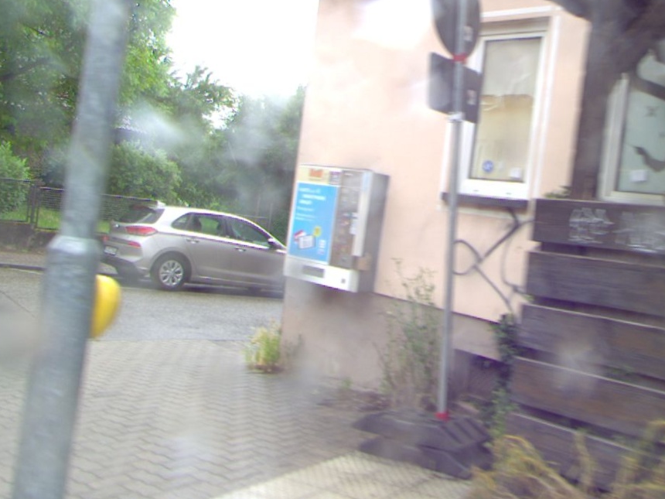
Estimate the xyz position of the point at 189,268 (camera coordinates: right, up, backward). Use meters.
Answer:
(-2.45, -0.31, -13.85)

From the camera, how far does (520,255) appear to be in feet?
18.5

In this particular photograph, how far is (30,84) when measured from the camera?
24.6 m

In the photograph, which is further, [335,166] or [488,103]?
[335,166]

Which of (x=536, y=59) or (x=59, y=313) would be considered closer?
(x=536, y=59)

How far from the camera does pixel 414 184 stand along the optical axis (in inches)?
256

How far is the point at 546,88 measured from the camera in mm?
5518

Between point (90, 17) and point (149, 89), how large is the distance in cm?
505

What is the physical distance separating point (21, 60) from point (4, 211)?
994 cm

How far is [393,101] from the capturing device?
6.74 metres

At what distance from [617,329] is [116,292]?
1034 centimetres

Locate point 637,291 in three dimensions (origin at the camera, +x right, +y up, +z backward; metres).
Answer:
(1.29, -0.17, -3.09)

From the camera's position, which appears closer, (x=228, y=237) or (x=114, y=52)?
(x=228, y=237)

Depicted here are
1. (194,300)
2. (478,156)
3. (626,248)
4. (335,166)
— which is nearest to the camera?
(626,248)

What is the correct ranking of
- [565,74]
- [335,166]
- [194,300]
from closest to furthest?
[565,74], [335,166], [194,300]

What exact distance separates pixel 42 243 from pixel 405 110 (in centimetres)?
1138

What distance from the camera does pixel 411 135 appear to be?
6.55 m

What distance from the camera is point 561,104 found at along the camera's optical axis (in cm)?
541

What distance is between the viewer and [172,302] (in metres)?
12.2

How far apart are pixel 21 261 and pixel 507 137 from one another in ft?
36.7

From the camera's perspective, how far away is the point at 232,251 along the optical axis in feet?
46.5

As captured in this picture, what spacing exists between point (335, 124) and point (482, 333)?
8.34 ft

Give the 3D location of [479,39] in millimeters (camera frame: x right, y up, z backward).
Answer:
(959, 1321, -4862)
